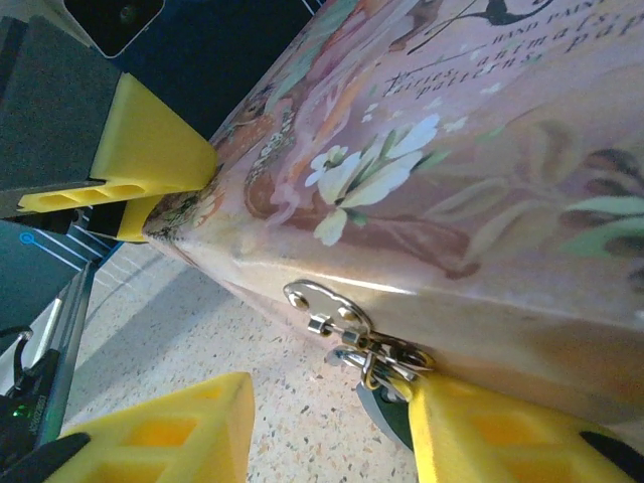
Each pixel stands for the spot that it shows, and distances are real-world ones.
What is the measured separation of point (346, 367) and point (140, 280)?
1.028 feet

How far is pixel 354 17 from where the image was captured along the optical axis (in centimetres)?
15.5

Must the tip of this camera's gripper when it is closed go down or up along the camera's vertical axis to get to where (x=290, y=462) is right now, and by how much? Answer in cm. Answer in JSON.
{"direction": "down", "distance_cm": 5.0}

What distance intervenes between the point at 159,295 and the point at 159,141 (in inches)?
9.86

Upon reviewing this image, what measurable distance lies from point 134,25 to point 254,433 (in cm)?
19.8

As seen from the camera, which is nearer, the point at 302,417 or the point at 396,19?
the point at 396,19

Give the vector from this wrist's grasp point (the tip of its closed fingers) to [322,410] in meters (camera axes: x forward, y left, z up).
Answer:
(0.065, 0.002, -0.031)

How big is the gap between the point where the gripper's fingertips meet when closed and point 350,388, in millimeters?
67

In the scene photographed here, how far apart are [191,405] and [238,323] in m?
0.165

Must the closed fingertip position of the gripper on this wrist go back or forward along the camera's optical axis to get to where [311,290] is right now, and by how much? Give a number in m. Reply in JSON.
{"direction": "back", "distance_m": 0.019}

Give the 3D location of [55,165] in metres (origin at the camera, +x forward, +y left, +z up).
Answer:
(0.115, 0.079, 0.024)

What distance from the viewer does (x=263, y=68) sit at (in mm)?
618

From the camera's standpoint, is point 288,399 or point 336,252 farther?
point 288,399

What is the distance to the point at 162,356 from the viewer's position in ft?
0.892

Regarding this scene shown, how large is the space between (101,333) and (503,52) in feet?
1.366

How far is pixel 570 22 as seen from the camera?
65 mm

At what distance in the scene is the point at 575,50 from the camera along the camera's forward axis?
6.0 centimetres

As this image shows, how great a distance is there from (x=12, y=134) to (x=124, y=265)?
400mm

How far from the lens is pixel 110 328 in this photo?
0.375 m

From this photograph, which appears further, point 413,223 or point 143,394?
point 143,394

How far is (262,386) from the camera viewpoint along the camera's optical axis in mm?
189

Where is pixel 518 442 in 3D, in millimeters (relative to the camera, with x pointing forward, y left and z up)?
(63, -32, -32)

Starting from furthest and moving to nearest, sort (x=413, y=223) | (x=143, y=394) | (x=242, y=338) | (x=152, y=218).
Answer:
1. (x=143, y=394)
2. (x=242, y=338)
3. (x=152, y=218)
4. (x=413, y=223)

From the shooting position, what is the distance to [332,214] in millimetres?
76

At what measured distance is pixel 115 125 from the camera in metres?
0.118

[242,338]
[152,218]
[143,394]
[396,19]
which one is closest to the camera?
[396,19]

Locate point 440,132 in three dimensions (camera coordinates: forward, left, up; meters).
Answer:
(0.070, -0.021, 0.020)
